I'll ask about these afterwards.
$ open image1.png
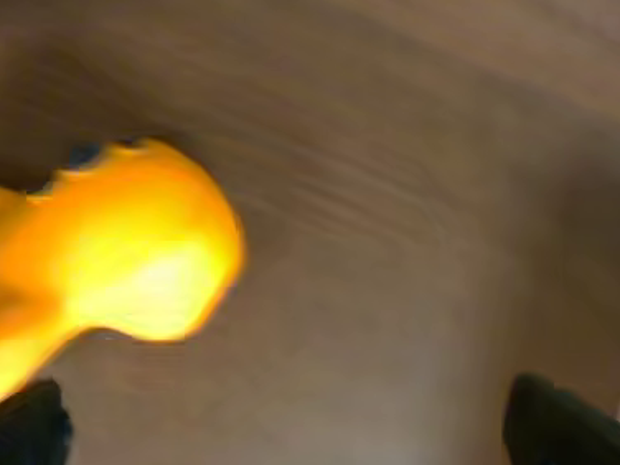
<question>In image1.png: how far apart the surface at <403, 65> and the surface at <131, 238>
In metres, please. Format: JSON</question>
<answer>{"result_m": 0.152}</answer>
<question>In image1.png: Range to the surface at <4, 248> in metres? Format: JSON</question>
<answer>{"result_m": 0.152}</answer>
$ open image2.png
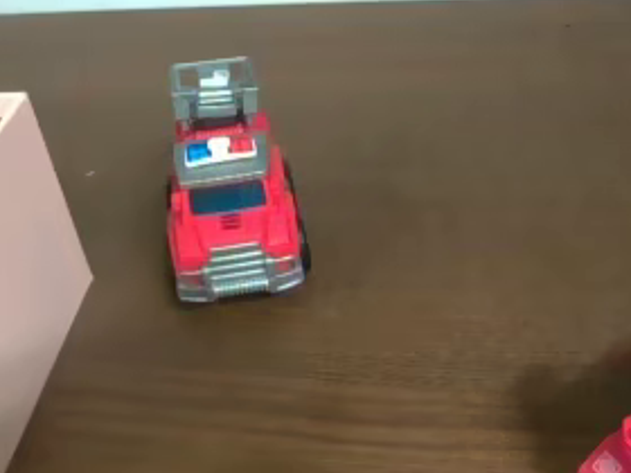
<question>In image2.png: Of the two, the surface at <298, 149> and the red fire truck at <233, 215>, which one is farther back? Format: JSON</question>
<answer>{"result": "surface at <298, 149>"}</answer>
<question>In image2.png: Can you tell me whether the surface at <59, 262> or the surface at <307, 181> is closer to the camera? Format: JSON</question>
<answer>{"result": "surface at <59, 262>"}</answer>
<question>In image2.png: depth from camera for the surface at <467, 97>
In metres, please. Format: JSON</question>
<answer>{"result_m": 0.469}</answer>
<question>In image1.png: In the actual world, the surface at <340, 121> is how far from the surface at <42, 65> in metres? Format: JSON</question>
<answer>{"result_m": 0.128}</answer>
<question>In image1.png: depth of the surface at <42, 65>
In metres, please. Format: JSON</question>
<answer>{"result_m": 0.214}</answer>
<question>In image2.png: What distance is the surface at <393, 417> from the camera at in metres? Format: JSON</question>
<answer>{"result_m": 0.287}</answer>
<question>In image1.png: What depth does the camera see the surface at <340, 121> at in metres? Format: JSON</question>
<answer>{"result_m": 0.238}</answer>
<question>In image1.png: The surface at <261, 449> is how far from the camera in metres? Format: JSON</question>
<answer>{"result_m": 0.224}</answer>
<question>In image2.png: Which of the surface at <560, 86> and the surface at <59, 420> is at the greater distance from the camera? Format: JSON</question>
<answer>{"result": "surface at <560, 86>"}</answer>
